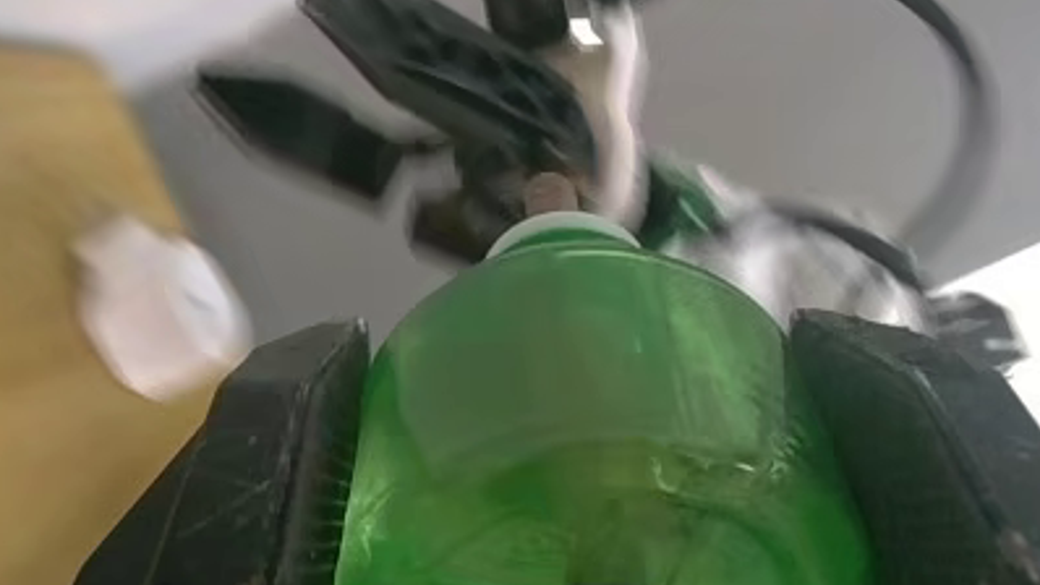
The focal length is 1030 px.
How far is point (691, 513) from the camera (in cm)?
7.7
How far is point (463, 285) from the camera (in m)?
0.098
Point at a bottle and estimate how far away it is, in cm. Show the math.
Position in the image: (589, 547)
Edge pixels: (352, 468), (863, 549)
Size in pixels = √((863 − 352)² + (549 − 468)²) = 517 px
True size ≈ 4.2 cm
Depth = focal length × true size ÷ size in pixels = 1030 × 4.2 ÷ 517 = 8.4 cm
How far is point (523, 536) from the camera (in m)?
0.080
